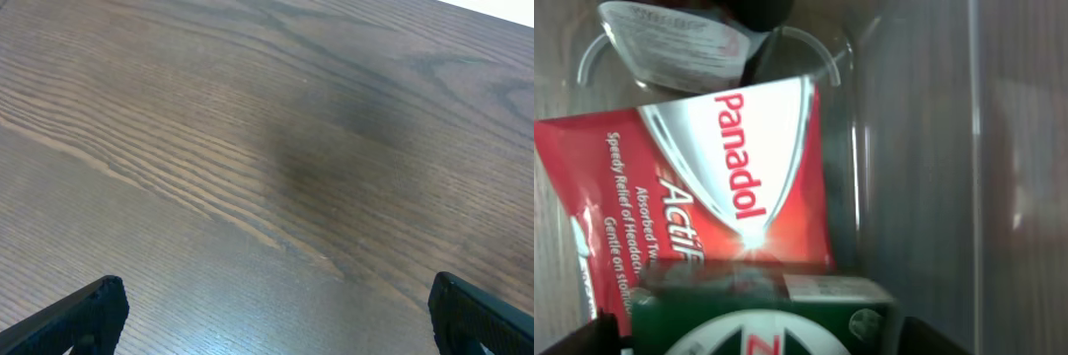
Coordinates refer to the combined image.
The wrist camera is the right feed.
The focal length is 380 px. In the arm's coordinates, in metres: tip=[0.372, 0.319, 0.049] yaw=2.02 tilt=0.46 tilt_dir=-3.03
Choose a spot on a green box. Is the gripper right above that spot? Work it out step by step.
Green box: at (763, 320)
Going straight down, the gripper lands at: (758, 346)
Gap right in the picture ≈ -0.002 m
Gap up in the picture ≈ 0.012 m
Picture right, in the arm's axes = (cos(yaw), sin(yaw)) = (cos(2.02), sin(2.02)) = (-0.434, 0.901)
Picture up, in the arm's axes = (-sin(yaw), cos(yaw)) = (-0.901, -0.434)
Move = gap right × picture right + gap up × picture up = -0.002 × (-0.434, 0.901) + 0.012 × (-0.901, -0.434) = (-0.010, -0.007) m
New position = tip + move = (0.372, 0.319) + (-0.010, -0.007) = (0.362, 0.312) m
Distance to move = √((-0.010)² + (-0.007)²) = 0.012 m
Lined up (within 0.02 m)? 0.012 < 0.02, so yes
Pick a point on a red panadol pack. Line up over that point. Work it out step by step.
Red panadol pack: at (727, 174)
Going straight down, the gripper lands at: (758, 346)
Gap right in the picture ≈ -0.007 m
Gap up in the picture ≈ 0.043 m
Picture right, in the arm's axes = (cos(yaw), sin(yaw)) = (cos(2.02), sin(2.02)) = (-0.434, 0.901)
Picture up, in the arm's axes = (-sin(yaw), cos(yaw)) = (-0.901, -0.434)
Move = gap right × picture right + gap up × picture up = -0.007 × (-0.434, 0.901) + 0.043 × (-0.901, -0.434) = (-0.036, -0.025) m
New position = tip + move = (0.372, 0.319) + (-0.036, -0.025) = (0.336, 0.294) m
Distance to move = √((-0.036)² + (-0.025)²) = 0.044 m
Lined up already (within 0.02 m)? 0.044 ≥ 0.02, so no
